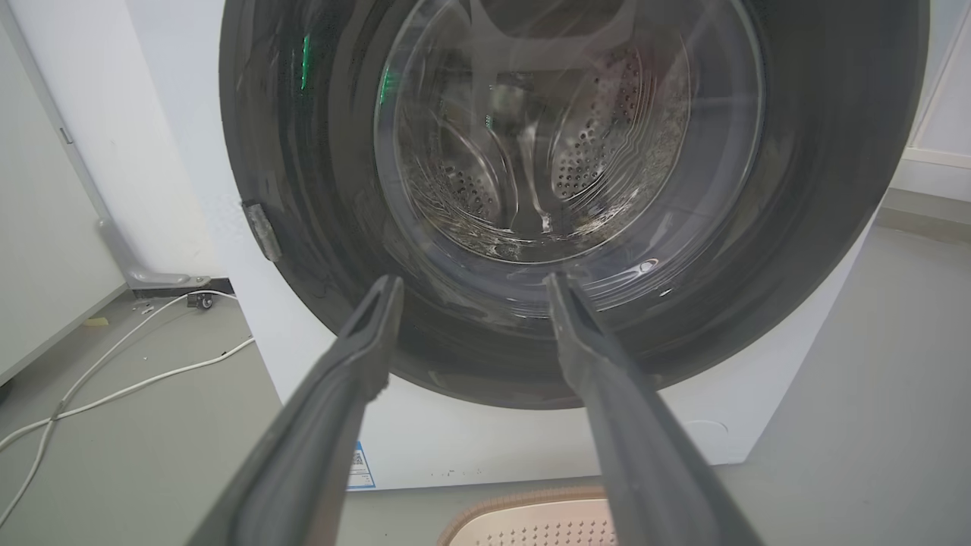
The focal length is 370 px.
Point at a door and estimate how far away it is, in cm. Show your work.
Pixel: (796, 227)
Edges: (243, 205), (878, 205)
Span in pixels = 878 − 243 = 635 px
Physical span ≈ 49.7 cm
Distance from the camera = focal length × physical span ÷ span in pixels = 370 × 49.7 ÷ 635 = 29.0 cm
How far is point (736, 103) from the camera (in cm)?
28.5
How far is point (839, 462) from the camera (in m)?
0.549
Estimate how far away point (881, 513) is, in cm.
47.8
